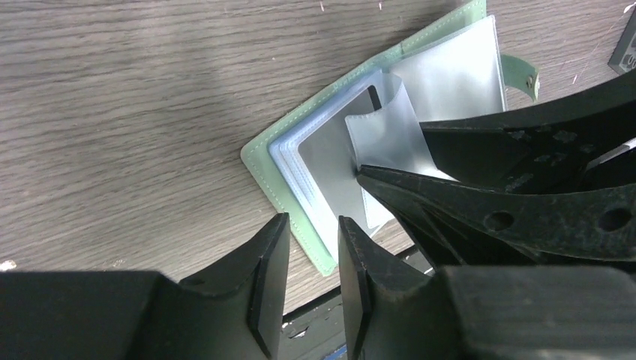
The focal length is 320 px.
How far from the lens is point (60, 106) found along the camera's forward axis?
0.362ft

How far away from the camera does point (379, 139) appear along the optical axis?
0.168 meters

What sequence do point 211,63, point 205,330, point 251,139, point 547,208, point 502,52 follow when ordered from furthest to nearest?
point 502,52, point 251,139, point 211,63, point 547,208, point 205,330

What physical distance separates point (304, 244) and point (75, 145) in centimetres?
12.2

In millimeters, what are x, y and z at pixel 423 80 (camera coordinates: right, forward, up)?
(61, 187, 58)

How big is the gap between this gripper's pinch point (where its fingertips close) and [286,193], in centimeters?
2.9

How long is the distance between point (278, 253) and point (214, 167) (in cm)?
6.1

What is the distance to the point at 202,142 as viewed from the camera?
0.141 metres

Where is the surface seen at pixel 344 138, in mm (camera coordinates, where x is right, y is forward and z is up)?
(14, 168, 22)

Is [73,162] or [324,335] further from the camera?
[324,335]

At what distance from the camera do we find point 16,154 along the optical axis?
0.358ft

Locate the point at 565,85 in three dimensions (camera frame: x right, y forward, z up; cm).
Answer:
(22.9, 29.6, 8.8)

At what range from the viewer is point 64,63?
4.20 inches

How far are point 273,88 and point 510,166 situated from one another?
0.118 metres

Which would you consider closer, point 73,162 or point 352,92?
point 73,162

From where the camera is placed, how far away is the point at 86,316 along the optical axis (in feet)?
0.101

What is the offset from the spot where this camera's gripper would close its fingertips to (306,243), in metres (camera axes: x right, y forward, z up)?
(-0.004, 0.043, -0.019)

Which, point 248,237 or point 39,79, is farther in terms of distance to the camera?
point 248,237

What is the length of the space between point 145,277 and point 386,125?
0.480 ft

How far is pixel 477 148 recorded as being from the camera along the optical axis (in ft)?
0.523

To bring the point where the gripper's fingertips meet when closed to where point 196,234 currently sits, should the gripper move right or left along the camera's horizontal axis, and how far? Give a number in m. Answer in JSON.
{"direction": "left", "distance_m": 0.055}

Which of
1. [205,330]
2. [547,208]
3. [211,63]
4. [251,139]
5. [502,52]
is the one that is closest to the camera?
[205,330]

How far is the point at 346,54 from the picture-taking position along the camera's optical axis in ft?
0.532

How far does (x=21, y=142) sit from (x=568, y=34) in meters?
0.362

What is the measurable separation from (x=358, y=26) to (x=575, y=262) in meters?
0.133

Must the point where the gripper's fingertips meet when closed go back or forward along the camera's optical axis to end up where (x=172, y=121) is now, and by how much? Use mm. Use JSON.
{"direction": "back", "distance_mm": 18}

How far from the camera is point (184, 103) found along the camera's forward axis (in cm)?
13.1
